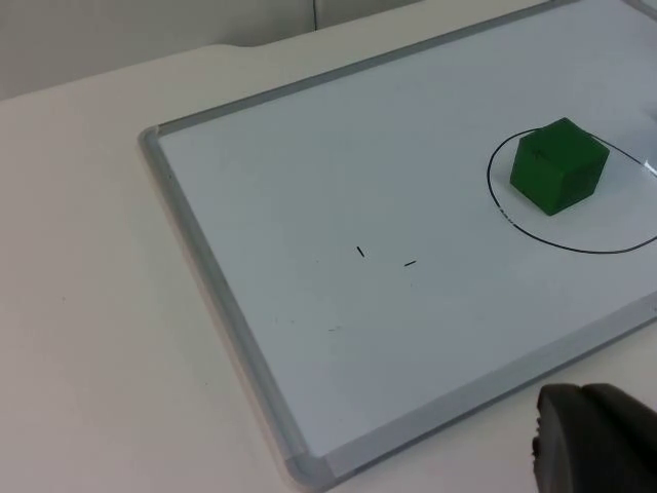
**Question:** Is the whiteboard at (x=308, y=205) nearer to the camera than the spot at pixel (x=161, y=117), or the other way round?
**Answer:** The whiteboard at (x=308, y=205) is the nearer one.

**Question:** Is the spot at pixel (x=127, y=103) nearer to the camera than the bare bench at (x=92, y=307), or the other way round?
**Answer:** The bare bench at (x=92, y=307) is the nearer one.

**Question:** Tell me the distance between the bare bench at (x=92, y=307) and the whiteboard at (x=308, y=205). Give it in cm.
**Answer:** Just about 19.1 centimeters.

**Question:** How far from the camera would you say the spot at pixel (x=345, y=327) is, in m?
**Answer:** 0.458 meters, roughly.

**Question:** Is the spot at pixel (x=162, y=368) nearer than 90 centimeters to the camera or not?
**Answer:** yep

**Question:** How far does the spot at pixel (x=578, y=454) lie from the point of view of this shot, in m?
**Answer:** 0.091 meters or so.

